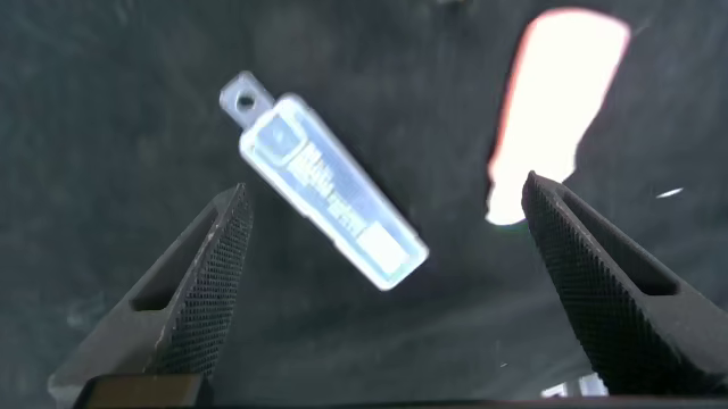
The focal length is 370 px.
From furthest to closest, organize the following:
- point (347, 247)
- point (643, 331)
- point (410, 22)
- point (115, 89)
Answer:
1. point (347, 247)
2. point (410, 22)
3. point (115, 89)
4. point (643, 331)

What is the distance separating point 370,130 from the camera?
0.623 ft

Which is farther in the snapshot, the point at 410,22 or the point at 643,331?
the point at 410,22

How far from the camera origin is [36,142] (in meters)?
0.148

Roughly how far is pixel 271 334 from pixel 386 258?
79mm

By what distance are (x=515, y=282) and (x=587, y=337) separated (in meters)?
0.191

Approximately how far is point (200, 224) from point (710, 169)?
15.16 inches

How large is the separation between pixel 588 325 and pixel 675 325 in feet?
0.072

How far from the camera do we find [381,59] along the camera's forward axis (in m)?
0.179

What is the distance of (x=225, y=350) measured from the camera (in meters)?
0.206

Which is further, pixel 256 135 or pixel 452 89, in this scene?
pixel 452 89

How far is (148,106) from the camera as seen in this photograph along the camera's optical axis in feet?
0.511

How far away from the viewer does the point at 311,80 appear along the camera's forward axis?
0.172m

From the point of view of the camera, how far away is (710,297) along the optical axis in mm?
385

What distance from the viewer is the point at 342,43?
171 millimetres

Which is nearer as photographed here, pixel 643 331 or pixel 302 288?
pixel 643 331

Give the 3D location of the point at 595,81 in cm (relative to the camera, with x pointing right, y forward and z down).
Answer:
(13.1, 20.0, -6.7)

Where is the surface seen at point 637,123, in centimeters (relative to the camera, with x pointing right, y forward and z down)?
(19.0, 24.7, -5.4)

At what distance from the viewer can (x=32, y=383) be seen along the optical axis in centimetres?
18.5

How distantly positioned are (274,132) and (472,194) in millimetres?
126

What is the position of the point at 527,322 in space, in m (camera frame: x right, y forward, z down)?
(0.136, 0.293, 0.095)

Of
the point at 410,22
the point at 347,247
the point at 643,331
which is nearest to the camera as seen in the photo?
the point at 643,331

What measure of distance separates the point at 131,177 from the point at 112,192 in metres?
0.011
